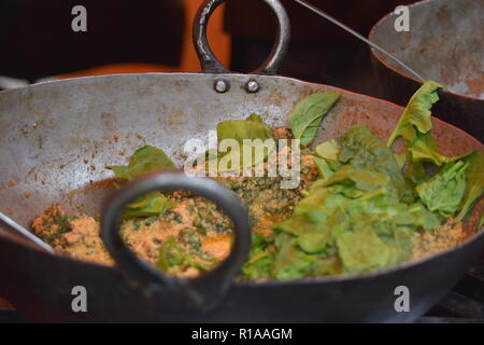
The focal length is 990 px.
sensor-to-green leafy vegetable at <420, 127> distance (cm)	93.7
sensor-to-curved metal handle at <157, 278> distance (cm)	69.0
sensor-to-large green leaf at <372, 157> distance (cm)	92.1
sensor-to-surface at <222, 277> distance (cm)	68.8
sensor-to-surface at <62, 126> distance (cm)	102.1
sensor-to-surface at <293, 96> distance (cm)	104.8
